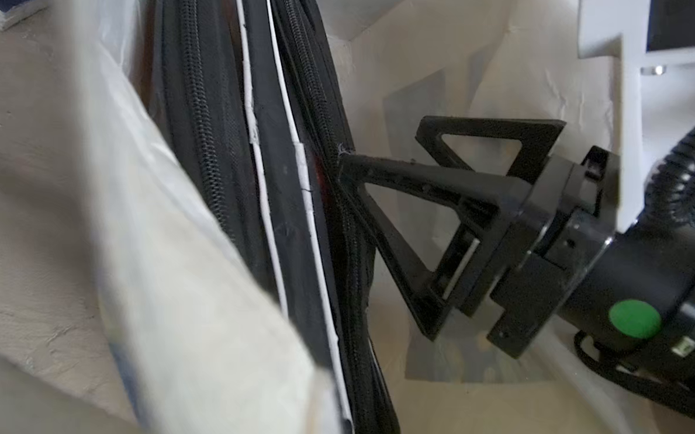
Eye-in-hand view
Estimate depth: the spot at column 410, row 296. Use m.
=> Approximately 0.165 meters.
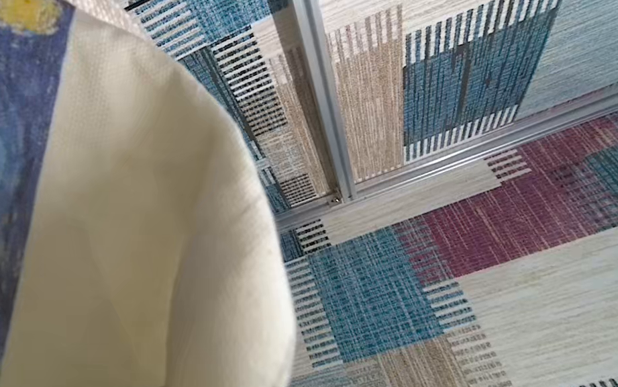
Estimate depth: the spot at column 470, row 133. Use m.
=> Approximately 1.032 meters.
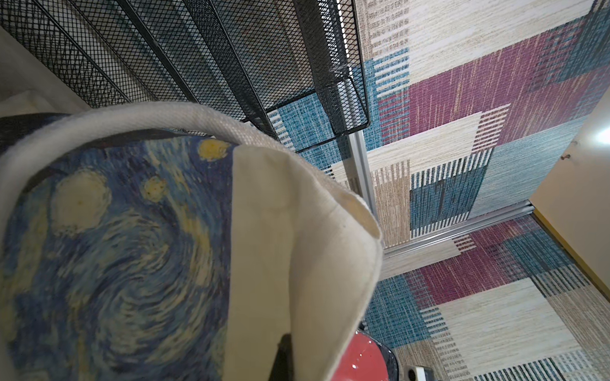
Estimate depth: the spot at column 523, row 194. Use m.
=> Approximately 0.916 meters.
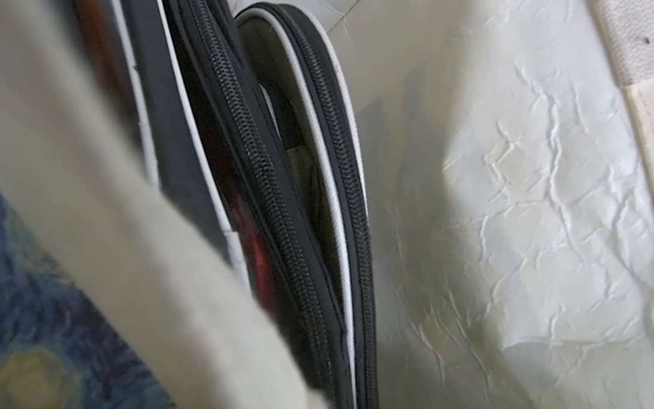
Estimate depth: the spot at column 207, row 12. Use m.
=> Approximately 0.148 meters.
